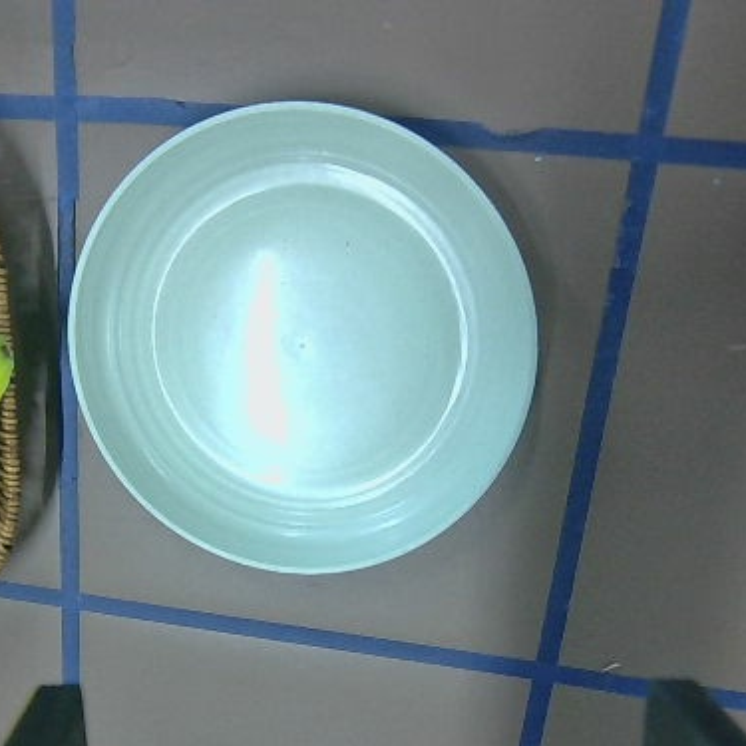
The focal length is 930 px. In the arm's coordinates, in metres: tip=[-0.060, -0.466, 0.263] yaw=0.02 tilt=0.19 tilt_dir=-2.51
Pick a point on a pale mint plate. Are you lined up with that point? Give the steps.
Pale mint plate: pixel (305, 319)
Going straight down, the gripper lands at: (428, 380)
Offset right in the picture ≈ -0.052 m
Offset up in the picture ≈ 0.026 m
Picture right, in the arm's axes = (cos(yaw), sin(yaw)) = (cos(0.02), sin(0.02)) = (1.000, 0.020)
Picture up, in the arm's axes = (-sin(yaw), cos(yaw)) = (-0.020, 1.000)
Move = offset right × picture right + offset up × picture up = -0.052 × (1.000, 0.020) + 0.026 × (-0.020, 1.000) = (-0.053, 0.025) m
Goal = tip + move = (-0.060, -0.466) + (-0.053, 0.025) = (-0.113, -0.441) m
Length of the move = √((-0.053)² + 0.025²) = 0.059 m
Lined up (within 0.02 m)? 0.059 ≥ 0.02, so no
